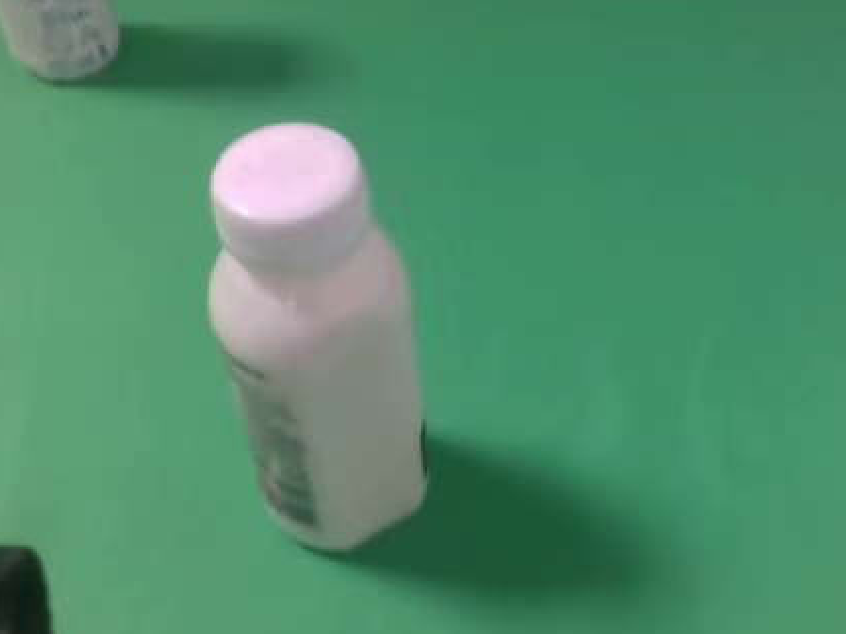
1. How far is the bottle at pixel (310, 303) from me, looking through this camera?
31.3 centimetres
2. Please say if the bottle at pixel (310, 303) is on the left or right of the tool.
left
